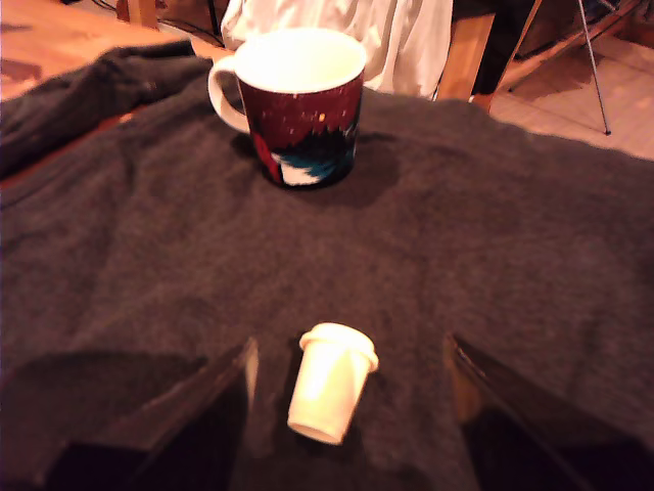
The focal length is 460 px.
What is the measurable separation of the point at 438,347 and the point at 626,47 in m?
2.647

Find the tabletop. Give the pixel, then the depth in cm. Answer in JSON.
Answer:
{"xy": [530, 246], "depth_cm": 27.8}

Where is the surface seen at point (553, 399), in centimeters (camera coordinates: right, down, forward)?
(4.3, 2.9, 9.0)

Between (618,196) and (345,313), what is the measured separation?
0.206m

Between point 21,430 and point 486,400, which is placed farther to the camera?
point 21,430

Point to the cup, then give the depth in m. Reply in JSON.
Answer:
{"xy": [296, 101], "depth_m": 0.264}

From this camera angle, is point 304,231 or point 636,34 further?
point 636,34

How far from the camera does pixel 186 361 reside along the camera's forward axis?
0.226 metres

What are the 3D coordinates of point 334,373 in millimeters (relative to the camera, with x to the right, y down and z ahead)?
(2, 53, 197)

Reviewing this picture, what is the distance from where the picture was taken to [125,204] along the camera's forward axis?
307 mm

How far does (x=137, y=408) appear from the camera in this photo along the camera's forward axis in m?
0.209

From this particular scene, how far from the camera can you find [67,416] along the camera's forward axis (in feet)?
0.679

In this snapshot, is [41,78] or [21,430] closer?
[21,430]

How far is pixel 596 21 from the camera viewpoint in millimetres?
2166

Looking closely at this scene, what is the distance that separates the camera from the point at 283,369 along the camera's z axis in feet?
0.735

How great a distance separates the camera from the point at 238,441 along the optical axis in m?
0.114

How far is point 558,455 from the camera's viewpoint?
0.072 m

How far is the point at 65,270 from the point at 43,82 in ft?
0.724

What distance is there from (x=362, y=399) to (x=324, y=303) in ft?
0.186
